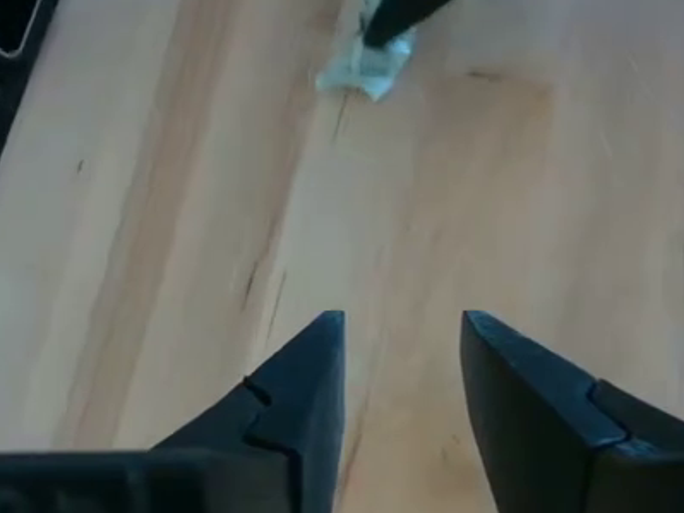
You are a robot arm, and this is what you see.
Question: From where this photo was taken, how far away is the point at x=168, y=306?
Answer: 21.3cm

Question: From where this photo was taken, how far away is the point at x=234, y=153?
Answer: 22.1cm

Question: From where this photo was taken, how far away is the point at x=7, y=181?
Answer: 24.5cm

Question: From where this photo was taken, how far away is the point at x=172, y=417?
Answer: 20.3cm

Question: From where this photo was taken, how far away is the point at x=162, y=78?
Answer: 23.7cm

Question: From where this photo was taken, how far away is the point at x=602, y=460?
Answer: 6.0cm

